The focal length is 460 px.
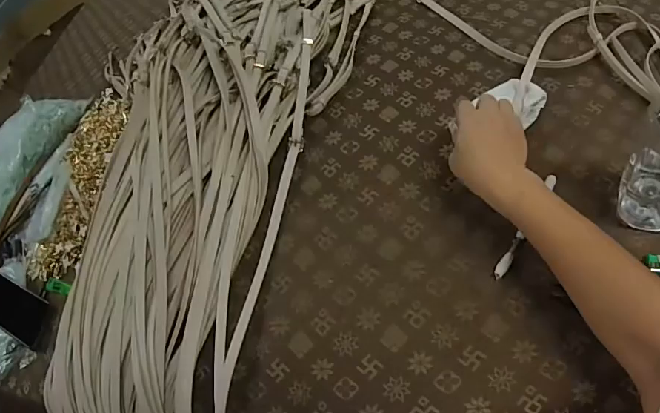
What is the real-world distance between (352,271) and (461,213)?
0.127 m

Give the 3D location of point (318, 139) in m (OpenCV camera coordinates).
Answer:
(-0.016, -0.084, 0.575)

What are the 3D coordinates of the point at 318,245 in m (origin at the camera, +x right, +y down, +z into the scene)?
(-0.013, 0.042, 0.493)

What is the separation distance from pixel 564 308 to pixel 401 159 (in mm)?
248

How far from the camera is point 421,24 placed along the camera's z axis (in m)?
0.640

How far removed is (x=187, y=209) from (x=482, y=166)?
346 millimetres

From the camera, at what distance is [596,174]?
0.426 m

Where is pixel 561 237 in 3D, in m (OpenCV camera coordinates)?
(0.177, 0.026, 0.320)

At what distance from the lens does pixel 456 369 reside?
0.376m

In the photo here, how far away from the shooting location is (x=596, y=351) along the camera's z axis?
33.6cm

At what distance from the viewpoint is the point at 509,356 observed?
0.365 meters

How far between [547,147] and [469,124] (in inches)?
4.83

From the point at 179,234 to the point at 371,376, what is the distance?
0.895ft

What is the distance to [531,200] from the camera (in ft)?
1.148

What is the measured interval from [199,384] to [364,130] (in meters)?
0.356

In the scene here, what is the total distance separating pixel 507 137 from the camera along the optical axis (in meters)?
0.394

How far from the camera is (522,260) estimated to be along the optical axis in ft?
1.328

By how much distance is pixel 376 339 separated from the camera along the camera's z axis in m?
0.419
